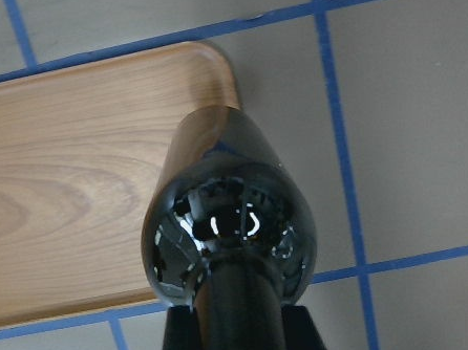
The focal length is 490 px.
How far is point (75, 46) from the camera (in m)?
0.406
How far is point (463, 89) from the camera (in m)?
0.408
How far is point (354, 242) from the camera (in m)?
0.447
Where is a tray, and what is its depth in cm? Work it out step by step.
Location: (26, 176)
Opposite edges: (49, 72), (101, 309)
Apparent size = sqrt((101 - 49)^2 + (309 - 72)^2) = 243 px
Real size: about 22.9 cm
Depth = focal length * real size / apparent size = 490 * 22.9 / 243 = 46.2 cm
